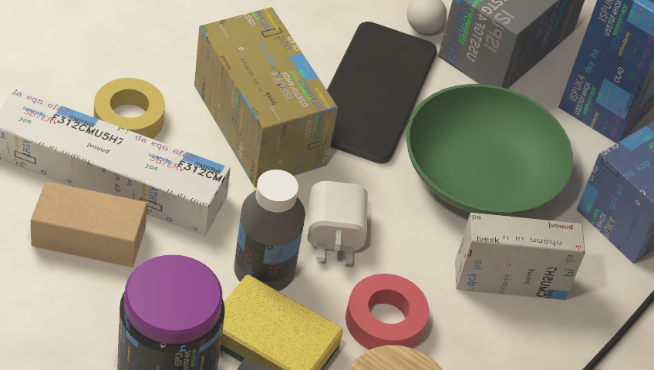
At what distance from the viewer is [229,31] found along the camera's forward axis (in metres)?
1.235

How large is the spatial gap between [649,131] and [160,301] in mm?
443

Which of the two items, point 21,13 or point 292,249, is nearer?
point 292,249

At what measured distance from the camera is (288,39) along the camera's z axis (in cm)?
123.8

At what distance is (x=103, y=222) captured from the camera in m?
1.144

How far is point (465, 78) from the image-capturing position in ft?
4.393

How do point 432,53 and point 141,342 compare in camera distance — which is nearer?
point 141,342

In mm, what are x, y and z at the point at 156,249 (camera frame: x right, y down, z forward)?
(-133, 50, 1175)

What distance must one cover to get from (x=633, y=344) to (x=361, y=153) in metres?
0.271

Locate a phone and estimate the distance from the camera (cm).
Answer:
(377,89), 130.5 cm

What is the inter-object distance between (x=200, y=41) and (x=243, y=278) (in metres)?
0.220

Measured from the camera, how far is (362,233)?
1.177m

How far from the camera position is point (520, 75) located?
52.84 inches

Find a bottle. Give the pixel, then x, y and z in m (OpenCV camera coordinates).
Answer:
(271, 230), at (-0.041, 0.034, 1.106)

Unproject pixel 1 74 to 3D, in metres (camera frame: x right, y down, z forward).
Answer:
(-0.275, -0.093, 1.272)

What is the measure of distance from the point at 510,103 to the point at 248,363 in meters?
0.356

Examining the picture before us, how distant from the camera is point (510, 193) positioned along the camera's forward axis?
49.34 inches

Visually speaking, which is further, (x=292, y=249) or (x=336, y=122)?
(x=336, y=122)

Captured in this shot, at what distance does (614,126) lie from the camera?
4.264 ft
